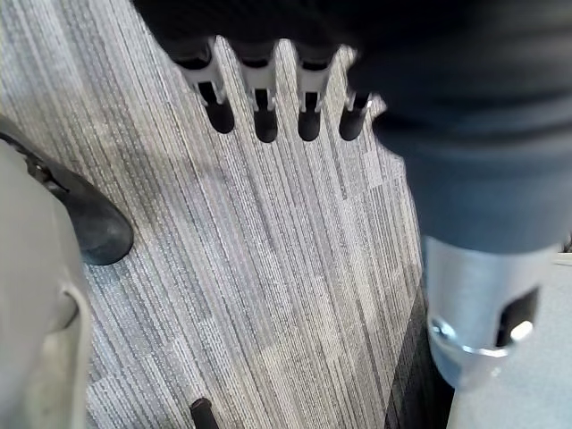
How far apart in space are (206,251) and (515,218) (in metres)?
0.397

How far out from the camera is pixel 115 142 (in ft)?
1.157

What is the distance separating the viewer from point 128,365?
37.2 cm

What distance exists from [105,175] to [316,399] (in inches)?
20.27

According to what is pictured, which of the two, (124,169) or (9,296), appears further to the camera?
(124,169)

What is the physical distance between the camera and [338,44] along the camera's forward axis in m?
0.067

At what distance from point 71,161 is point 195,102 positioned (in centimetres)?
17.1

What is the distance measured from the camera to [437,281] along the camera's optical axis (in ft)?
0.270

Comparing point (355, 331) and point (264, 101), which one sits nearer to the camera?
point (264, 101)

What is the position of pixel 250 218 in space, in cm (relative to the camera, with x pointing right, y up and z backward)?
(-6.7, 1.9, -44.5)

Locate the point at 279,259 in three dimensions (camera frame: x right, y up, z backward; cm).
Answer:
(-2.2, -5.0, -47.4)

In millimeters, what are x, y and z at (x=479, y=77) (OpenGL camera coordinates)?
(32, 26, -48)

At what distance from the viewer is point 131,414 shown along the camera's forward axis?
1.233 ft

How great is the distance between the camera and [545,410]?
0.415 meters

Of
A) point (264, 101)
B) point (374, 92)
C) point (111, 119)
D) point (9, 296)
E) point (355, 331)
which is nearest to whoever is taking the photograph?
point (374, 92)

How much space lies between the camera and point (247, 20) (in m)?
0.069

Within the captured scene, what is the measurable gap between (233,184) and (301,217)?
0.132 m

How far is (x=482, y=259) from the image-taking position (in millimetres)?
69

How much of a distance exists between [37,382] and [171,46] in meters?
0.140

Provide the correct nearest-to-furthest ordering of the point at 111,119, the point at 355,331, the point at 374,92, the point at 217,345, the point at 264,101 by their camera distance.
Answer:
the point at 374,92 < the point at 264,101 < the point at 111,119 < the point at 217,345 < the point at 355,331

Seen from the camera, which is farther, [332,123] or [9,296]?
[332,123]

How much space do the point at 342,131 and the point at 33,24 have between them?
0.392m

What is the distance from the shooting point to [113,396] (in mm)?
365
